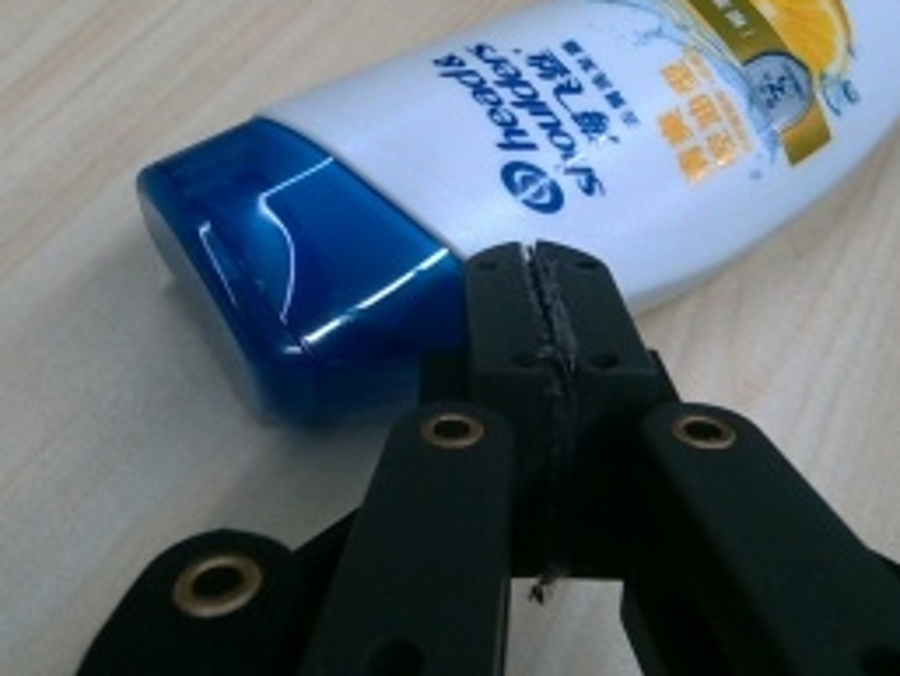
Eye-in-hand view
What is the depth value of the blue cap at pixel 323,281? Tell me briefly.
Answer:
About 11 centimetres from the camera.
What is the depth value of the bottle at pixel 625,124? Tell me briefly.
Answer:
About 13 centimetres from the camera.
How wide does the hand have to open to take the blue cap at pixel 323,281? Tell me briefly.
Answer:
About 3 centimetres.
